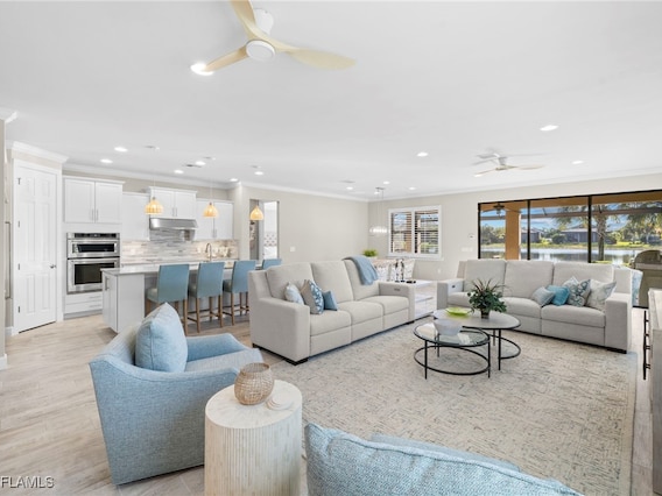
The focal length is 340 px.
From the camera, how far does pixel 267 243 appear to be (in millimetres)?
8645

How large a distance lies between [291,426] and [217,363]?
3.56 ft

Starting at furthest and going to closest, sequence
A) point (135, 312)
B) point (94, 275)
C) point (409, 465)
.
1. point (94, 275)
2. point (135, 312)
3. point (409, 465)

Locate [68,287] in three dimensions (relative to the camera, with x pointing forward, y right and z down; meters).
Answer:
(5.62, -4.18, 0.62)

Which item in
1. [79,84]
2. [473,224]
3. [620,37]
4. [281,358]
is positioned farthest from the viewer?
[473,224]

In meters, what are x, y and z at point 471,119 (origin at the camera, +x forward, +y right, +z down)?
(3.52, 1.49, -1.36)

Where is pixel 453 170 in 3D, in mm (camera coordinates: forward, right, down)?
(6159, 2273, -1431)

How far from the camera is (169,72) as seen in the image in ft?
8.89

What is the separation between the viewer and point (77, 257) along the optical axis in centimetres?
571

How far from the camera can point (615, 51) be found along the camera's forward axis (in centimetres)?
220

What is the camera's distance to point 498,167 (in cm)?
524

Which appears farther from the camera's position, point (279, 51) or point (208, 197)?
point (208, 197)

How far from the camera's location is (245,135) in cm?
425

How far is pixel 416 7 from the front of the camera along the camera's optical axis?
1.85 m

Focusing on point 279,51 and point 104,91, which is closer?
point 279,51

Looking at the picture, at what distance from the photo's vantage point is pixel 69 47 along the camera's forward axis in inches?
94.0

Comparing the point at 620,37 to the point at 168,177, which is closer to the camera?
the point at 620,37

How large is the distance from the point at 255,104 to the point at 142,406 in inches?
105

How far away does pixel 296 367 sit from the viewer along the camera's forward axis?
3.41 metres

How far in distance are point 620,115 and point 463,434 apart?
349 cm

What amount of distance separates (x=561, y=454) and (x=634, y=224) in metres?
6.22

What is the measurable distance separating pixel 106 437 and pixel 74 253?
497cm

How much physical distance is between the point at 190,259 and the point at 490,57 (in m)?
6.75
